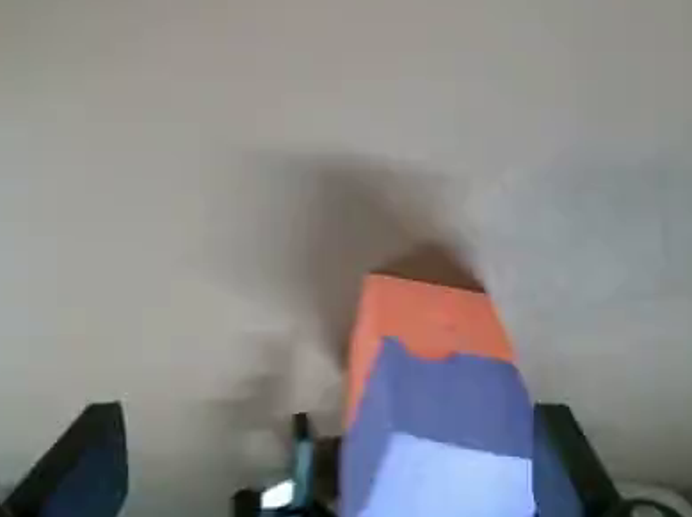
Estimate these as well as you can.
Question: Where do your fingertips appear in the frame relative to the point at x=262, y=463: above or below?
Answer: Above.

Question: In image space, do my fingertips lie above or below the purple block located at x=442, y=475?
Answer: Above.

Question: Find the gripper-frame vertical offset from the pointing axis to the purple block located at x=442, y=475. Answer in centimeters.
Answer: Down 6.5 cm.

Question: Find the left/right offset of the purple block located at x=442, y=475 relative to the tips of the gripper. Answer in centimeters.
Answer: Right 3.3 cm.

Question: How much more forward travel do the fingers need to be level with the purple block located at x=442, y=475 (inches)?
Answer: Approx. 3.3 in.

